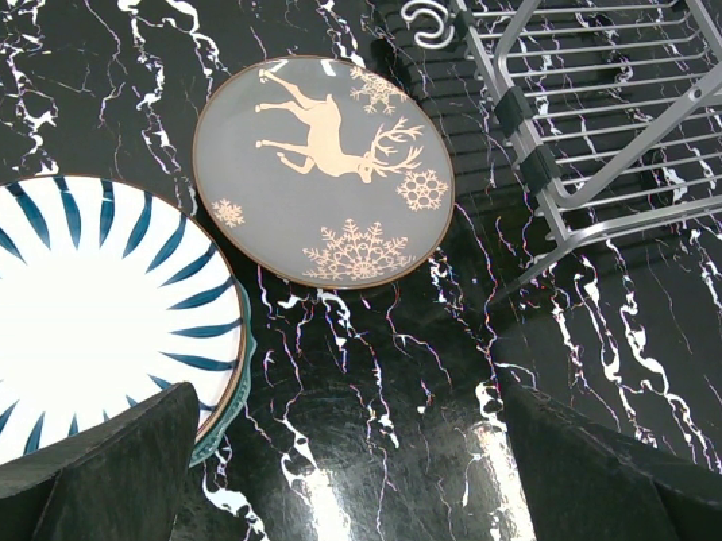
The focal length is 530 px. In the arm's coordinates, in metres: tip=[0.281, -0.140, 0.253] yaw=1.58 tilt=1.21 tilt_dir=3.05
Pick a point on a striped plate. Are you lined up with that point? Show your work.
Striped plate: pixel (82, 297)
Spot straight below the gripper: (269, 463)
Gap right in the image ≈ -0.128 m
Gap up in the image ≈ 0.095 m
Image right, in the arm's axes = (cos(yaw), sin(yaw)) = (cos(1.58), sin(1.58)) = (-0.009, 1.000)
Image up, in the arm's axes = (-sin(yaw), cos(yaw)) = (-1.000, -0.009)
Move = gap right × image right + gap up × image up = -0.128 × (-0.009, 1.000) + 0.095 × (-1.000, -0.009) = (-0.094, -0.129) m
New position = tip + move = (0.281, -0.140) + (-0.094, -0.129) = (0.187, -0.269) m
Length of the move = √((-0.094)² + (-0.129)²) = 0.160 m
Lined up (within 0.02 m)? 0.160 ≥ 0.02, so no
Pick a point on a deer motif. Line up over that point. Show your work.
Deer motif: pixel (323, 151)
Spot straight below the gripper: (269, 463)
Gap right in the image ≈ 0.026 m
Gap up in the image ≈ 0.253 m
Image right, in the arm's axes = (cos(yaw), sin(yaw)) = (cos(1.58), sin(1.58)) = (-0.009, 1.000)
Image up, in the arm's axes = (-sin(yaw), cos(yaw)) = (-1.000, -0.009)
Move = gap right × image right + gap up × image up = 0.026 × (-0.009, 1.000) + 0.253 × (-1.000, -0.009) = (-0.253, 0.024) m
New position = tip + move = (0.281, -0.140) + (-0.253, 0.024) = (0.028, -0.116) m
Length of the move = √((-0.253)² + 0.024²) = 0.254 m
Lined up already (within 0.02 m)? 0.254 ≥ 0.02, so no
